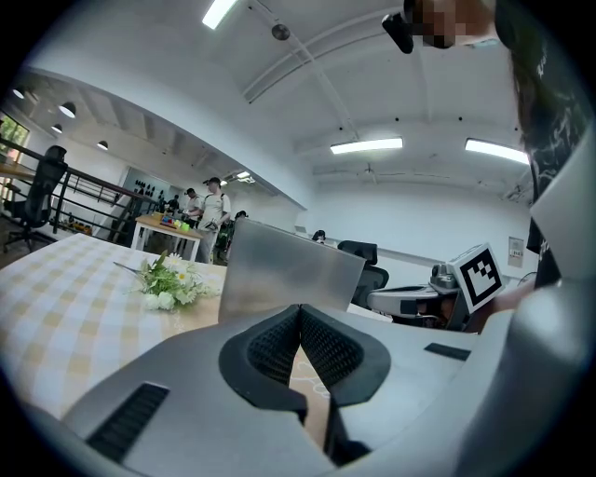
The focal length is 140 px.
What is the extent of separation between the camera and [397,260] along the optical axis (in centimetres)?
291.0

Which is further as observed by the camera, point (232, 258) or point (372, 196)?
point (372, 196)

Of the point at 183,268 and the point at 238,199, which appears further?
the point at 238,199

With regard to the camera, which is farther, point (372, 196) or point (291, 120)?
point (372, 196)

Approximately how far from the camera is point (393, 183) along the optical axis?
126.99 inches

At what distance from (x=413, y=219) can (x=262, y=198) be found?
541.0 centimetres

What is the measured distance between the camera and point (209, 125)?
192.8 centimetres

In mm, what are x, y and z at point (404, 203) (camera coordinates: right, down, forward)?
(2642, -832, 2983)

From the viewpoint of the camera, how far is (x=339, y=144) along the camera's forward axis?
7.663ft

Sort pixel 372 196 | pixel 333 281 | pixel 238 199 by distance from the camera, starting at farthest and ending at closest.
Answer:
pixel 238 199 > pixel 372 196 > pixel 333 281

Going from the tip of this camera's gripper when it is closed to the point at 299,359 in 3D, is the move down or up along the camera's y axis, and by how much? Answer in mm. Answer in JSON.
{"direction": "down", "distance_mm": 200}

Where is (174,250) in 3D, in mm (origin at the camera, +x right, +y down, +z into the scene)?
(-2996, 321, 2764)

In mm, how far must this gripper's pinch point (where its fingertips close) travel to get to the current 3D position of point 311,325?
24

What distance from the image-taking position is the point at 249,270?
25.2 centimetres

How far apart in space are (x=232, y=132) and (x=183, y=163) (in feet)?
14.451

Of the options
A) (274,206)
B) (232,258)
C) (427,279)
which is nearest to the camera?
(232,258)

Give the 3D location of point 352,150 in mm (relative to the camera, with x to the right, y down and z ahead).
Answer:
(1019, -1636, 2326)

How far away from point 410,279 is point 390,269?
1.684 feet

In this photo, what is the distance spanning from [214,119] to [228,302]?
3.218 metres

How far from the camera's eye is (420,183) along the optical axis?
9.189 ft

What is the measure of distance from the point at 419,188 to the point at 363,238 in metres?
1.985

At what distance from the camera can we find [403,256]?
2.841 meters

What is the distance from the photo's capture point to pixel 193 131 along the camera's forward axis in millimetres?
1755

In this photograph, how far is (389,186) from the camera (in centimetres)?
327.2

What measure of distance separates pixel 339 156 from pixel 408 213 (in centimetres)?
226.8

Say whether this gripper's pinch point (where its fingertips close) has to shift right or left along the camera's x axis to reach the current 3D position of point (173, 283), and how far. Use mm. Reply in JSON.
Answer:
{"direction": "left", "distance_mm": 290}

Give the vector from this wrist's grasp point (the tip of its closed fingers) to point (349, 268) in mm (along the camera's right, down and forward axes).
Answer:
(128, 32, 248)
